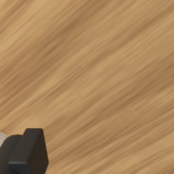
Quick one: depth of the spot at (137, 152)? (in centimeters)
Around 25.2 cm.

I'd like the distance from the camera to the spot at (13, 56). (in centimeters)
Around 23.6 cm.

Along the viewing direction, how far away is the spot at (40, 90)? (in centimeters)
Around 24.3 cm.

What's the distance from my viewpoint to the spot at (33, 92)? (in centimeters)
Around 24.5 cm.

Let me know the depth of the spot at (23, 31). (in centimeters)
Around 22.6 cm.

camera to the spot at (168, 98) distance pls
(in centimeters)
Around 22.7 cm.

